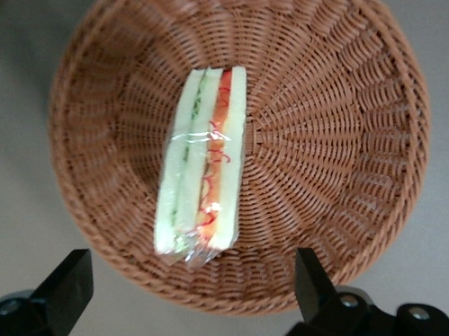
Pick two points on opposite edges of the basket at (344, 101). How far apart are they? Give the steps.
Real size ≈ 28.9 cm
Edge pixels: (67, 203), (409, 48)
Apparent size = √((409 − 67)² + (203 − 48)²) = 375 px
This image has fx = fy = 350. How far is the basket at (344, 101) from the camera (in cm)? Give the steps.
Depth = focal length × real size ÷ apparent size = 350 × 28.9 ÷ 375 = 27.0 cm
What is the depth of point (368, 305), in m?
0.104
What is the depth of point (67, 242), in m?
0.348
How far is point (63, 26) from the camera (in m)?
0.310
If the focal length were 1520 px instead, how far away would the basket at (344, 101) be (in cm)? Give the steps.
Depth = focal length × real size ÷ apparent size = 1520 × 28.9 ÷ 375 = 117.1 cm
